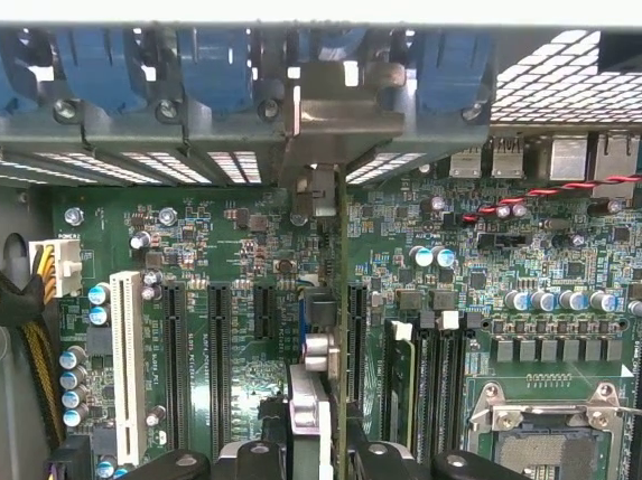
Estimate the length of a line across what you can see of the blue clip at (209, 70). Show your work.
Real size ≈ 1.1 cm
Edge pixels: (183, 72), (249, 68)
Apparent size = √((249 − 183)² + (72 − 68)²) = 66 px
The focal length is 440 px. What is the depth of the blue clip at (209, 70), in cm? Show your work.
Depth = focal length × real size ÷ apparent size = 440 × 1.1 ÷ 66 = 7.3 cm
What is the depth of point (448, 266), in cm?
20.2
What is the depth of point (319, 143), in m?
0.096
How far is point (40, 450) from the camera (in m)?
0.199
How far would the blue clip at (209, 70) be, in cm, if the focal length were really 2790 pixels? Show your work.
Depth = focal length × real size ÷ apparent size = 2790 × 1.1 ÷ 66 = 46.5 cm
